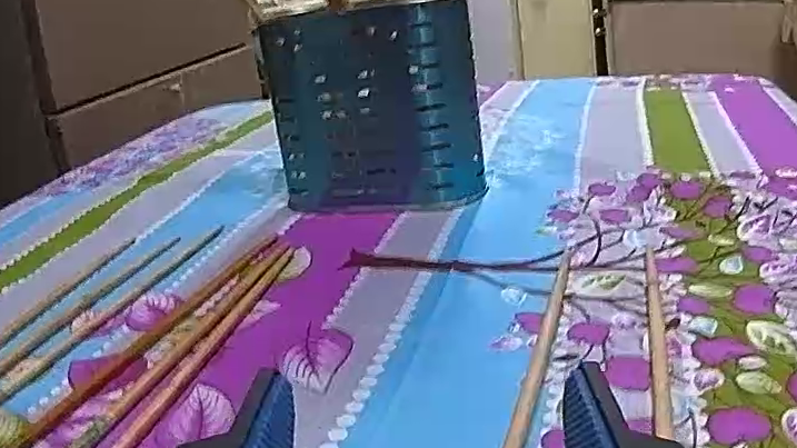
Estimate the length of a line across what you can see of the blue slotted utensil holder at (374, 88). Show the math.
Real size ~ 13.9 cm
Edge pixels: (275, 126), (476, 94)
Size in pixels = sqrt((476 - 275)**2 + (126 - 94)**2) = 204 px
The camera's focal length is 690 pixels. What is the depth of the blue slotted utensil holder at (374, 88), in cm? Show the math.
Depth = focal length * real size / size in pixels = 690 * 13.9 / 204 = 47.0 cm
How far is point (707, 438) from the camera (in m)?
0.21
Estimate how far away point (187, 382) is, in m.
0.29
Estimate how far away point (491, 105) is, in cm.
73.4
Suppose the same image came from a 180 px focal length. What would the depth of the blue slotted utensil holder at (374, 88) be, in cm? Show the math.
Depth = focal length * real size / size in pixels = 180 * 13.9 / 204 = 12.3 cm
